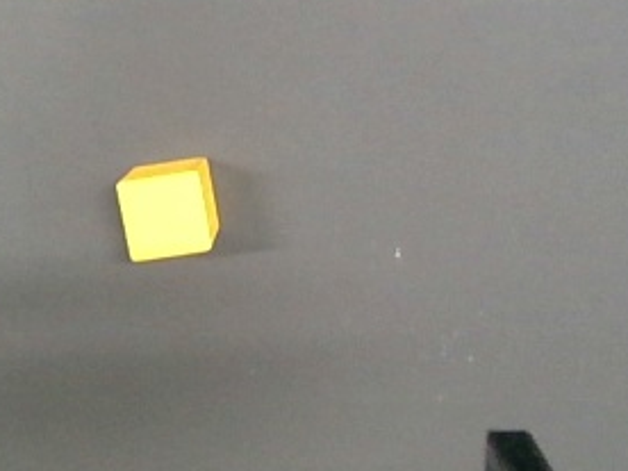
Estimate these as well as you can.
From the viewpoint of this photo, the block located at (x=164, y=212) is 52.3cm away.
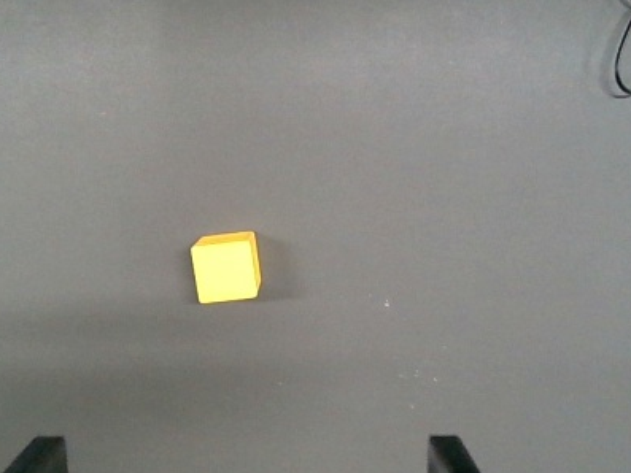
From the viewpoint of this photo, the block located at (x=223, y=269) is 51.2cm away.
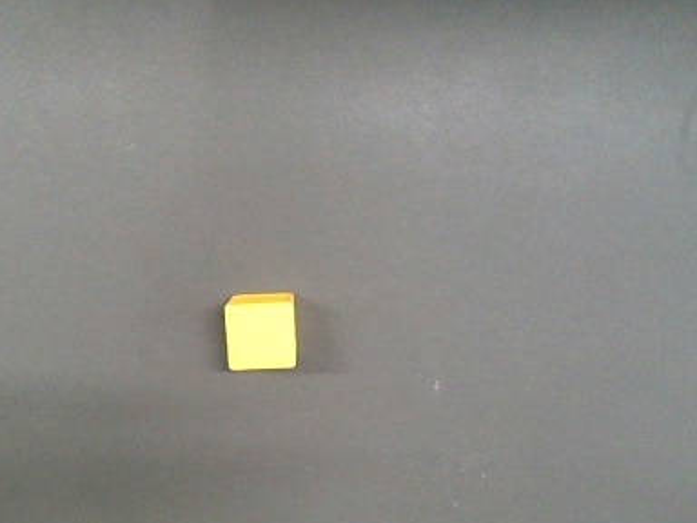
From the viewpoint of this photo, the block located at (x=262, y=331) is 51.2cm away.
